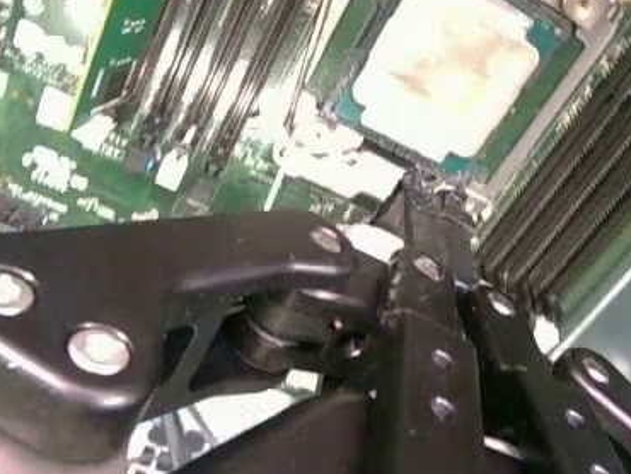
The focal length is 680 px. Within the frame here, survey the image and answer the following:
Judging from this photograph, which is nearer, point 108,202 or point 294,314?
point 294,314

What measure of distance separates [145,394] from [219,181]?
158 mm

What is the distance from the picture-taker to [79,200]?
232 millimetres

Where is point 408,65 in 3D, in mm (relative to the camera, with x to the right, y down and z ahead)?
(26, -48, 191)

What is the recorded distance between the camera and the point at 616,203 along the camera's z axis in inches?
8.50

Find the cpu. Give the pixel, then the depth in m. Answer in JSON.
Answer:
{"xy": [444, 53], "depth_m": 0.188}

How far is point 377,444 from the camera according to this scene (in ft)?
0.239

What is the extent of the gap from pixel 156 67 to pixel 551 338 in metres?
0.153

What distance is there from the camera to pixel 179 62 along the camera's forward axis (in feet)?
0.661

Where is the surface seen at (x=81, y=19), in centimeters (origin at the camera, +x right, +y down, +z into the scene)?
(-6.6, -6.2, 20.0)

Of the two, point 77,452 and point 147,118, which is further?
point 147,118

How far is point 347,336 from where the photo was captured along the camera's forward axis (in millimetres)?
112

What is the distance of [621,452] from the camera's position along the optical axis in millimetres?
102

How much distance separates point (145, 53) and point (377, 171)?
2.97 inches

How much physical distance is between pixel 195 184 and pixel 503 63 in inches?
4.08

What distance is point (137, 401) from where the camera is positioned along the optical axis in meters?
0.069

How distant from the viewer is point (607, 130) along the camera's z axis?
202 millimetres
